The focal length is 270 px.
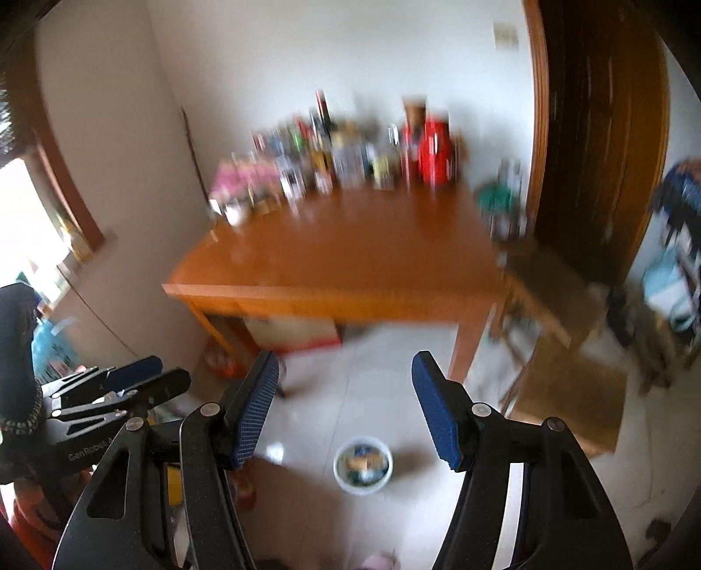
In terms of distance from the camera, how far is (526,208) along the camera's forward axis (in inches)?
37.81

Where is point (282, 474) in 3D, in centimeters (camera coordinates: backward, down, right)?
(-86.2, 73.2, -24.4)

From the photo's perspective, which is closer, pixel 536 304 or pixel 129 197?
pixel 536 304

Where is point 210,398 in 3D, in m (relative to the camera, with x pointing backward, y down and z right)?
(-1.102, 0.523, -0.644)

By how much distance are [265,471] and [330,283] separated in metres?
0.894

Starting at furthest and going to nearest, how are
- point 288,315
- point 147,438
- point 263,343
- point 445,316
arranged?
point 263,343 → point 288,315 → point 445,316 → point 147,438

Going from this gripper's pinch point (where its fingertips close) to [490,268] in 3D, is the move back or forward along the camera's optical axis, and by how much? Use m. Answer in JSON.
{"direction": "forward", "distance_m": 0.300}

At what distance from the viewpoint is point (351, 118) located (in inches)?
35.10

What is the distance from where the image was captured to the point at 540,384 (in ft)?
1.655

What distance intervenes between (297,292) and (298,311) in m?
0.074

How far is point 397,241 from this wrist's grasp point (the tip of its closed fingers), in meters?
0.444

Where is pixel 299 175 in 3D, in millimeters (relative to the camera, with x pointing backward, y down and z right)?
(-754, -346, -136)

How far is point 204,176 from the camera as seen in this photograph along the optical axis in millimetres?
1171

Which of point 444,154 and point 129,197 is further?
point 129,197

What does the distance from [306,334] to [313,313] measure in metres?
0.642

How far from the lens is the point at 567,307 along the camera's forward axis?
613mm

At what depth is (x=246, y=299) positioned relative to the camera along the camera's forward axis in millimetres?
559

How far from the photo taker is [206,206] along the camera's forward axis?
1.235 metres

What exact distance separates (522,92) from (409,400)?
1311 mm

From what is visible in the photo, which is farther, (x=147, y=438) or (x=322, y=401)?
(x=322, y=401)

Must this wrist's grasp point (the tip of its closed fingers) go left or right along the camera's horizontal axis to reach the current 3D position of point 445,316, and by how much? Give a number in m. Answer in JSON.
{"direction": "right", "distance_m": 0.183}

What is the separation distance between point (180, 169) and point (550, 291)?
1.580m

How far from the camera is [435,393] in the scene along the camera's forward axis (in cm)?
9.1

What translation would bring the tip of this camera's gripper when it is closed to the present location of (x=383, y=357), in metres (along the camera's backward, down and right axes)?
(-1.045, 0.265, 0.177)

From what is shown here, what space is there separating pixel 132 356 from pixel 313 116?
113.5 centimetres

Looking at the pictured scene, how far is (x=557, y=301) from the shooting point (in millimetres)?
638

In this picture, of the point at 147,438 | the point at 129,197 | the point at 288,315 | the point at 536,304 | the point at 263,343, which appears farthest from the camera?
the point at 263,343
